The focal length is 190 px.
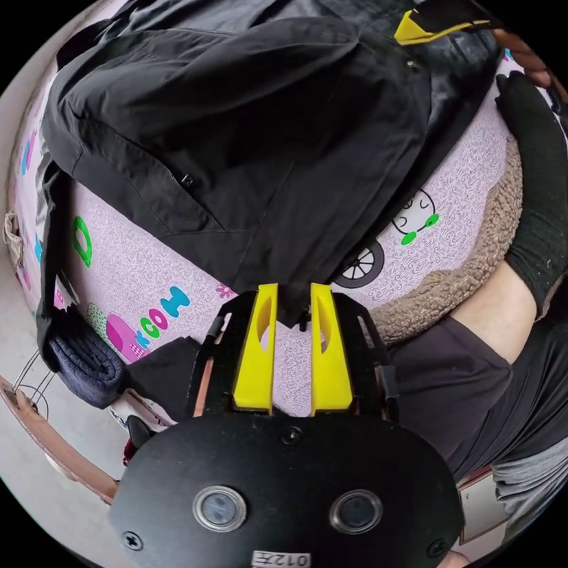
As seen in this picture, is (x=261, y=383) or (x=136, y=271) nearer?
(x=261, y=383)

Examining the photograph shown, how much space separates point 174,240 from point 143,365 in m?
0.341

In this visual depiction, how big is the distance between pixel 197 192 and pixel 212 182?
2.0 cm

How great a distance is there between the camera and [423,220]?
17.1 centimetres

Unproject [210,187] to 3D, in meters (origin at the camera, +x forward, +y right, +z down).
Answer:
(0.180, -0.077, -0.102)

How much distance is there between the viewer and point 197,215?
192 millimetres

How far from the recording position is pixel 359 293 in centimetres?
21.8

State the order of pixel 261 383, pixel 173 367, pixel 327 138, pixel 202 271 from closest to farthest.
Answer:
1. pixel 261 383
2. pixel 327 138
3. pixel 202 271
4. pixel 173 367

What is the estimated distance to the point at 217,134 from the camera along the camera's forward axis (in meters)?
0.151

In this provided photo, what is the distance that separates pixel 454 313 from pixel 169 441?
10.24 inches

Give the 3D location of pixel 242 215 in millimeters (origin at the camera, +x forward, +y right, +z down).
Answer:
(191, -43, -71)

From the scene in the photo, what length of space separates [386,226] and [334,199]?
62 mm

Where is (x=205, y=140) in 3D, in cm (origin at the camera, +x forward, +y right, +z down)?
(15.4, -7.9, -14.5)

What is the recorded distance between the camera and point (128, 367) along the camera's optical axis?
15.01 inches

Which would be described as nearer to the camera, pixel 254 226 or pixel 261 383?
pixel 261 383

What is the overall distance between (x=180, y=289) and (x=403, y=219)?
29.8cm

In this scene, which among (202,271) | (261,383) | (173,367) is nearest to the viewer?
(261,383)

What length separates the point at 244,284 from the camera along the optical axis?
0.221 metres

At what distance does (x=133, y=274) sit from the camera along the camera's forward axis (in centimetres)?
25.7

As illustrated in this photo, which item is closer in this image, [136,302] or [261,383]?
[261,383]

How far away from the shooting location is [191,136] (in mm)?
151

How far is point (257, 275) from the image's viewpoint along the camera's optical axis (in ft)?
0.700

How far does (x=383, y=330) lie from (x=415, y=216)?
12.8cm
